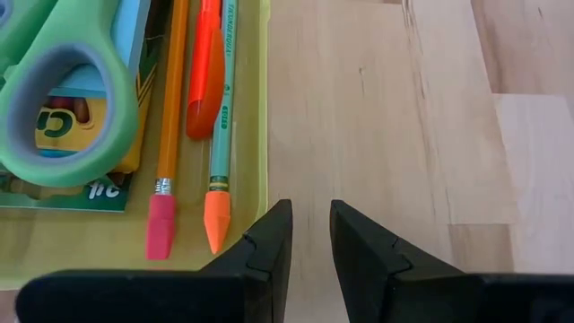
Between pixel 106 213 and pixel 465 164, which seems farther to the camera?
pixel 465 164

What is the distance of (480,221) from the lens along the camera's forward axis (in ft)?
0.451

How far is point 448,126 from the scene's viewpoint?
150 millimetres

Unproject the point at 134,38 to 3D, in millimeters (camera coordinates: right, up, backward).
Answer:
(-53, 44, -100)

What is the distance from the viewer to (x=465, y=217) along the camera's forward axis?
0.451 feet

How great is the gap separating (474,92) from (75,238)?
0.661 ft

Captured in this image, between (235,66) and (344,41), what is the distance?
0.199 ft

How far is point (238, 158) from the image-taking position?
0.420 ft

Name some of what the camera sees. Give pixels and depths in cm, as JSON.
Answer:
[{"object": "orange pen", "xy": [204, 72], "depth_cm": 11.7}, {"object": "crayon box", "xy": [63, 126], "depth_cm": 9.5}]

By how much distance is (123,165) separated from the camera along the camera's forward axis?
0.108m

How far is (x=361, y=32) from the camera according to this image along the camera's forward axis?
159 mm

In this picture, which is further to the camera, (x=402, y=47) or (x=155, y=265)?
(x=402, y=47)

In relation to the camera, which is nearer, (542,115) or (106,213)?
(106,213)

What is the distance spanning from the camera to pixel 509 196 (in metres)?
0.142

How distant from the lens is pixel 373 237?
0.244ft

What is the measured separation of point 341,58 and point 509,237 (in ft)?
0.393

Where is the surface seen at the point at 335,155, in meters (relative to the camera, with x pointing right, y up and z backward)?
(0.022, 0.004, -0.136)
